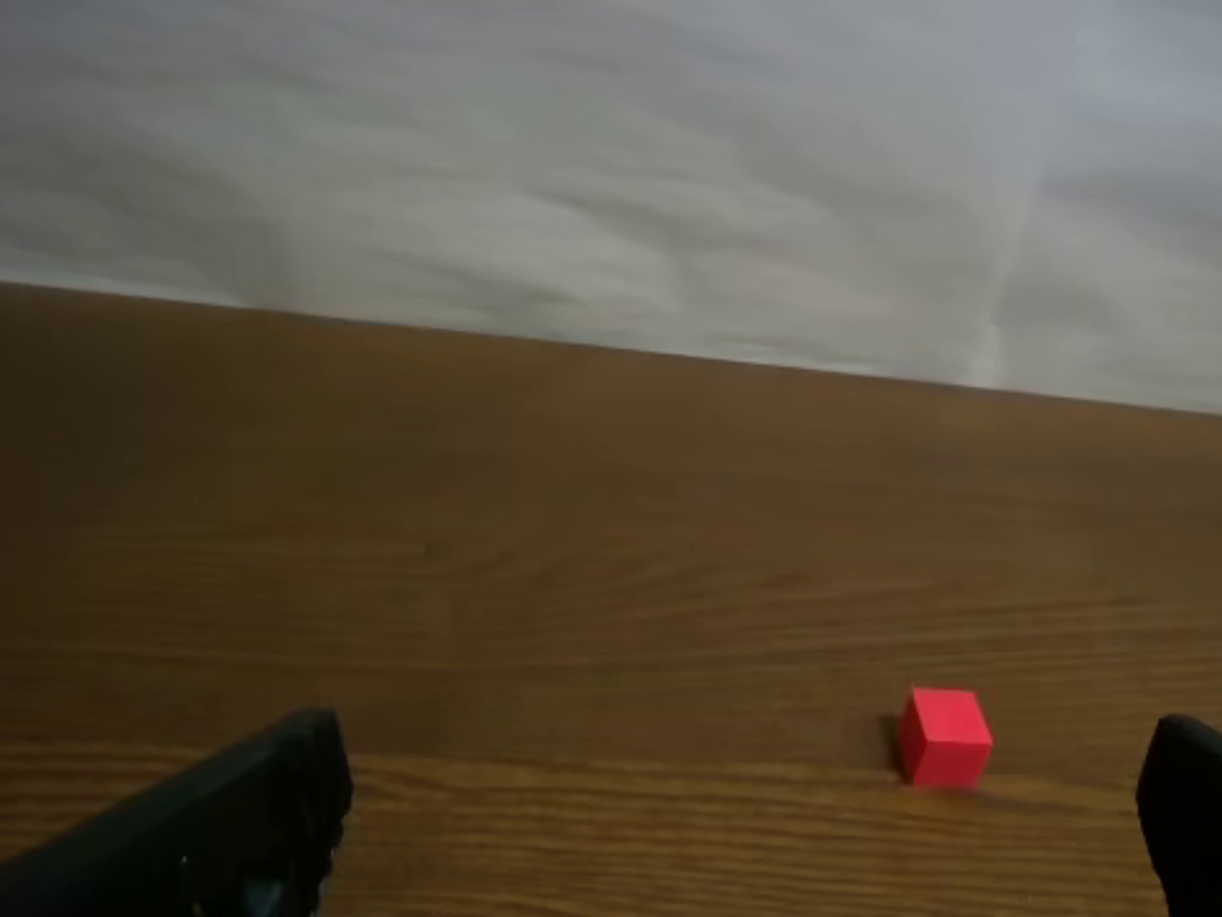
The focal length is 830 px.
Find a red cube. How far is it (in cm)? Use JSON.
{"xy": [945, 739], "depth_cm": 30.4}
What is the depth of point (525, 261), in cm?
60.6
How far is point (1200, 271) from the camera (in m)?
0.637
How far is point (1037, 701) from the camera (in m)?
0.364
